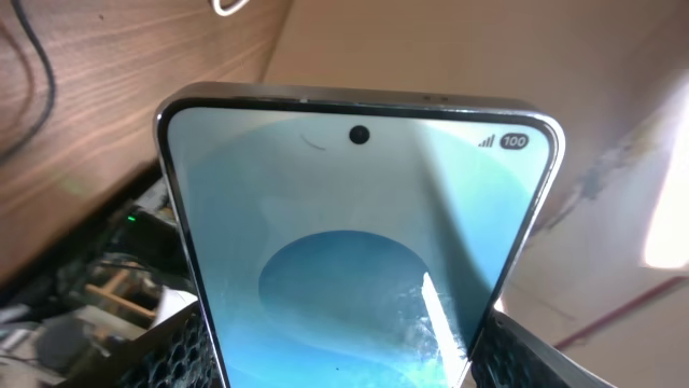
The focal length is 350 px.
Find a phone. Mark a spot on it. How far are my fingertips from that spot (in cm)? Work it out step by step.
Where the fingertips would meet: pixel (341, 319), depth ~ 9.5 cm
Phone: pixel (357, 195), depth ~ 6.8 cm
Ahead = object depth - fingertip depth = 6.8 - 9.5 = -2.7 cm
Right of the fingertips ~ 0.4 cm
Down from the fingertips ~ -3.4 cm
Total distance = sqrt(ahead**2 + right**2 + down**2) = sqrt((-2.7)**2 + 0.4**2 + (-3.4)**2) = 4.4 cm
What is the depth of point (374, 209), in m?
0.070
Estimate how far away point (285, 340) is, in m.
0.089
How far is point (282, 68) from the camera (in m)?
0.794
